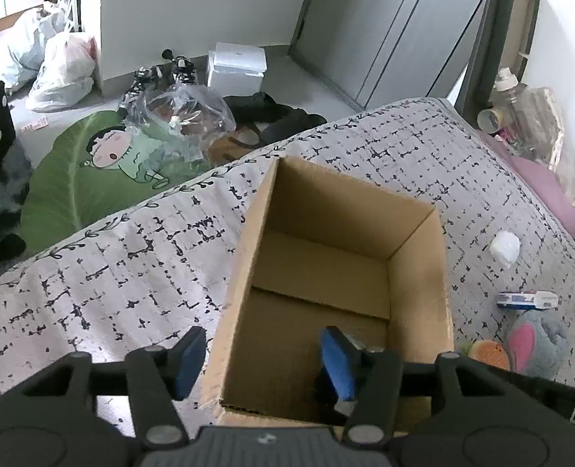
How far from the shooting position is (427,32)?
1.00m

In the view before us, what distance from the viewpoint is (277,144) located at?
1.375ft

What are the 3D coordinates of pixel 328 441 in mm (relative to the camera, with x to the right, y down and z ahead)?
(8, 39, 56)

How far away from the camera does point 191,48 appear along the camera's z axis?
116.4 centimetres

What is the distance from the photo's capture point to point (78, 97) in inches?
38.16

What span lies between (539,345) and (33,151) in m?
1.25

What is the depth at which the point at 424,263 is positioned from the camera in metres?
0.28

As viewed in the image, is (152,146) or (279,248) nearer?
(279,248)

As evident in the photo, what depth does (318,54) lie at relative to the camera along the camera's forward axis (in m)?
1.41

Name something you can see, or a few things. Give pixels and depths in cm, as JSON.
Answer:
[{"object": "burger-shaped soft toy", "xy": [489, 353], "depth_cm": 29.3}, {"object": "grey-and-pink plush", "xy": [537, 348], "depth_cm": 27.7}, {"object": "small blue-white packet", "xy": [528, 300], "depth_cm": 32.2}, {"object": "green leaf mat", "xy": [84, 170], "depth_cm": 85.0}, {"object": "open cardboard box", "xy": [419, 262], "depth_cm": 29.0}]

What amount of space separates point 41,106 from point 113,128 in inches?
12.62

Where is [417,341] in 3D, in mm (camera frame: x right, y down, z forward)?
(106, 85, 256)

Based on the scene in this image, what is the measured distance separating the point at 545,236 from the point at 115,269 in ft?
2.09

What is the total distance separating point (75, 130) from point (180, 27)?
0.53m

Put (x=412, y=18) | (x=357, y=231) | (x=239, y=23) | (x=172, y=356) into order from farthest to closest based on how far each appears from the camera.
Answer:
1. (x=239, y=23)
2. (x=412, y=18)
3. (x=357, y=231)
4. (x=172, y=356)

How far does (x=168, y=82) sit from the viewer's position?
1042mm

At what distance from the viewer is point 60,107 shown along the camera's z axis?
94.7 centimetres

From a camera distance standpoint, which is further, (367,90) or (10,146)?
(367,90)
